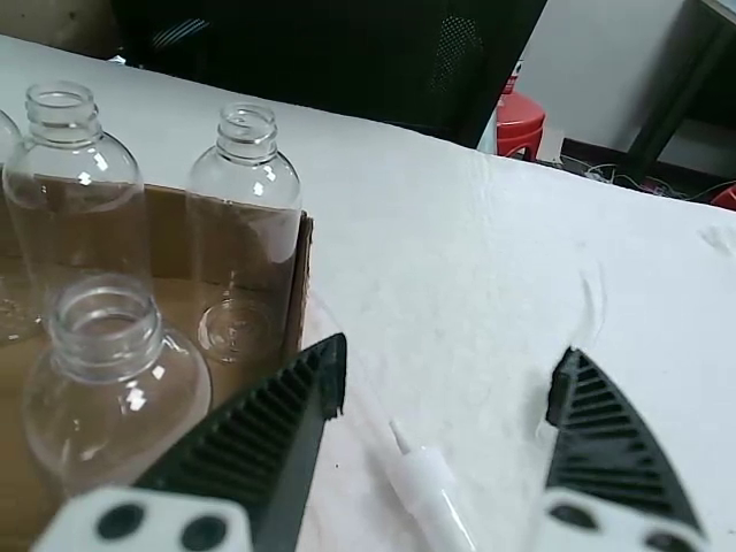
Depth reading at the point at (76,321)?
(1) 10 centimeters
(2) 17 centimeters
(3) 6 centimeters
-> (1)
Please compare the point at (258,351) and the point at (178,148) and say which is nearer to the camera.
(1) the point at (258,351)
(2) the point at (178,148)
-> (1)
How far does the point at (542,116) lie from the point of view of this shot?
(1) 279 centimeters
(2) 609 centimeters
(3) 128 centimeters
-> (3)
The point at (258,351) and the point at (667,93): distance?
(1) 182 centimeters
(2) 51 centimeters
(3) 343 centimeters
(4) 97 centimeters
-> (1)
Can you tell me whether the point at (667,93) or the point at (512,416) is closer to the camera?
(1) the point at (667,93)
(2) the point at (512,416)
-> (2)
How far is the point at (76,321) away from the point at (311,169)?
(1) 19 centimeters
(2) 27 centimeters
-> (2)
Estimate the distance that separates the point at (512,416) and the point at (178,148).
(1) 13 centimeters
(2) 3 centimeters
(3) 27 centimeters
(4) 7 centimeters
-> (3)
